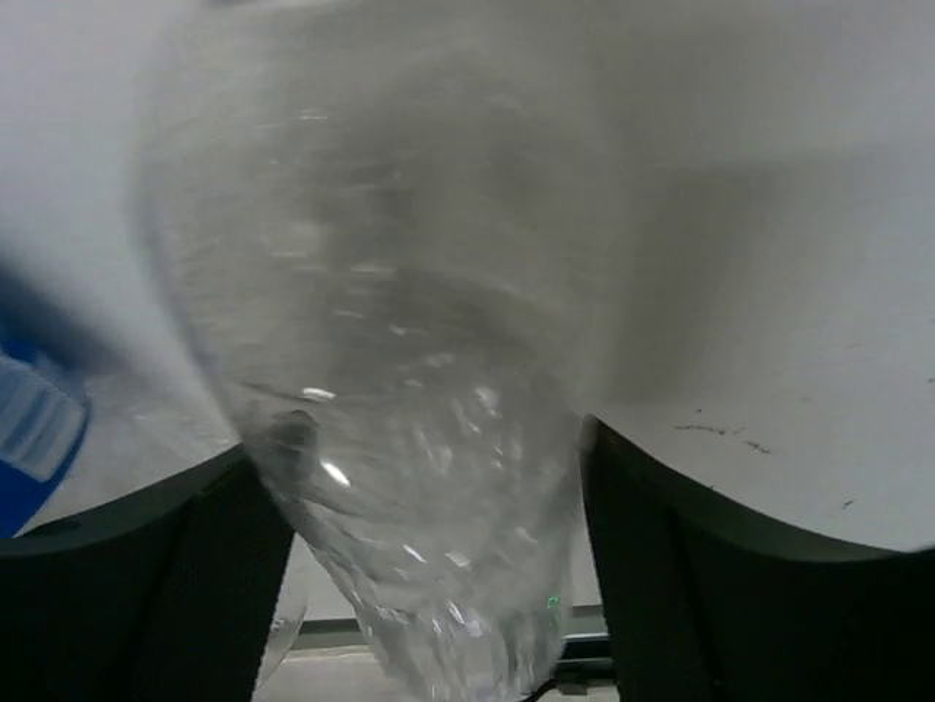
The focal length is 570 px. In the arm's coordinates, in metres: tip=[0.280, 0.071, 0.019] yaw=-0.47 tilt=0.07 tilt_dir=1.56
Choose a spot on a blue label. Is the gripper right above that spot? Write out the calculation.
Blue label: at (44, 405)
Going straight down, the gripper lands at: (443, 423)
Gap right in the picture ≈ -0.089 m
Gap up in the picture ≈ 0.020 m
Picture right, in the arm's axes = (cos(yaw), sin(yaw)) = (cos(-0.47), sin(-0.47)) = (0.892, -0.453)
Picture up, in the arm's axes = (-sin(yaw), cos(yaw)) = (0.453, 0.892)
Move = gap right × picture right + gap up × picture up = -0.089 × (0.892, -0.453) + 0.020 × (0.453, 0.892) = (-0.070, 0.058) m
Target = tip + move = (0.280, 0.071) + (-0.070, 0.058) = (0.210, 0.129) m
Distance to move = √((-0.070)² + 0.058²) = 0.091 m
Lined up (within 0.02 m)? 0.091 ≥ 0.02, so no
